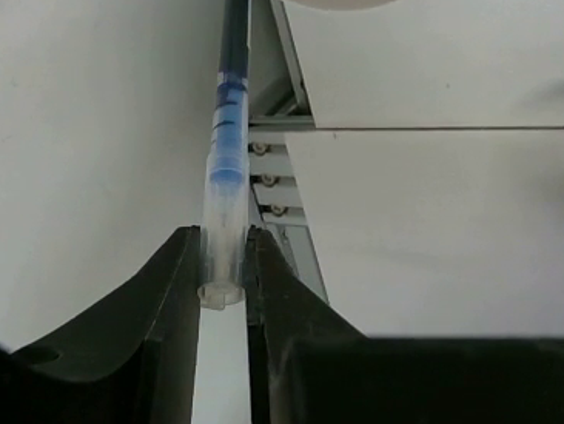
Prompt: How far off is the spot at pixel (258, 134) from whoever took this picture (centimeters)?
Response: 47.5 centimeters

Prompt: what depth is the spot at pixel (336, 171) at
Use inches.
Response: 17.9 inches

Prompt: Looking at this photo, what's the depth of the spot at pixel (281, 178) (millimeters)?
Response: 489 millimeters

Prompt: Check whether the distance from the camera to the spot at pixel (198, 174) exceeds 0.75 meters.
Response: nope

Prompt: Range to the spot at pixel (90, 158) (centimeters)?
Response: 39.2 centimeters

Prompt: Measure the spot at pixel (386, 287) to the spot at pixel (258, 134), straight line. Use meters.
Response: 0.162 meters

